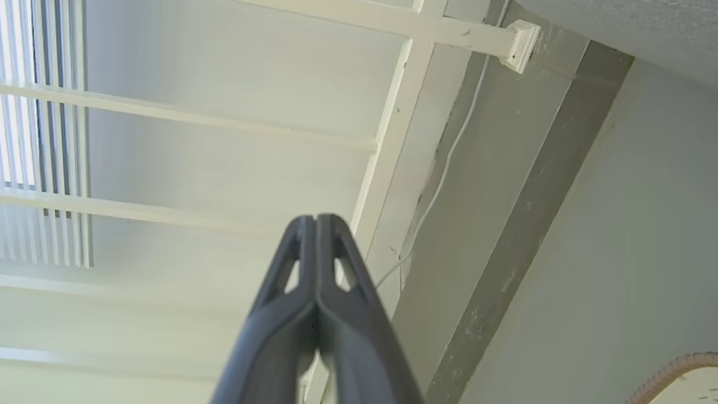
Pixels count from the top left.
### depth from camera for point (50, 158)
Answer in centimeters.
88 centimeters

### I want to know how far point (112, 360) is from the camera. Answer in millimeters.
962 millimeters

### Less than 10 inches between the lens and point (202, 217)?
no

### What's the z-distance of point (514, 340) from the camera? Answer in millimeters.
821 millimeters

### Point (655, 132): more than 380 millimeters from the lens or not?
yes

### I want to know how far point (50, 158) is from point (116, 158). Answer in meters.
0.13 meters

